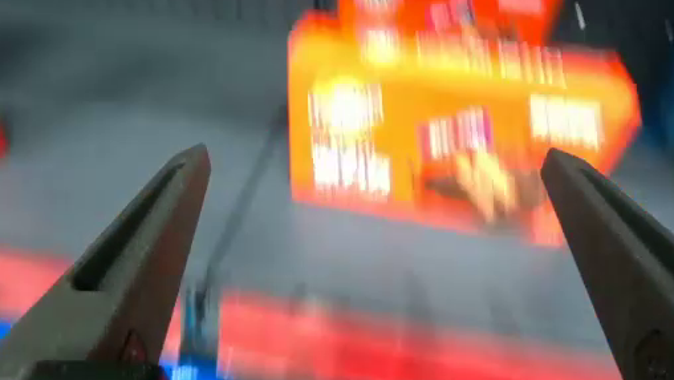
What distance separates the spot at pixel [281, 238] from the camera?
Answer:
27.0cm
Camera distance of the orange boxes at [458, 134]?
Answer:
25.0cm
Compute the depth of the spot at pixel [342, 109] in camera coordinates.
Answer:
24.5cm
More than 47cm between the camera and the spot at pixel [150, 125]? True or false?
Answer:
False
